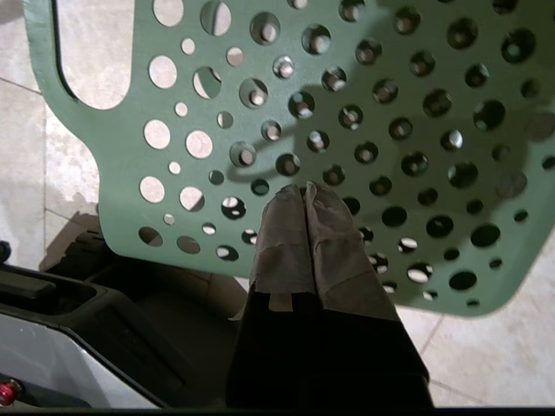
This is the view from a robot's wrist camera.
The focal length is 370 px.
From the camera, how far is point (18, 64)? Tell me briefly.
About 60.2 cm from the camera.

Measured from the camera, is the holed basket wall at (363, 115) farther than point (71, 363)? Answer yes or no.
No

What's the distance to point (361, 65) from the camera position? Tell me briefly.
Point (361, 65) sits about 22.4 cm away.

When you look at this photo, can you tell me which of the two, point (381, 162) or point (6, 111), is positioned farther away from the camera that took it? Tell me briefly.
Point (6, 111) is the farther one.

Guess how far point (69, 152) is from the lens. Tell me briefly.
62.9 cm.

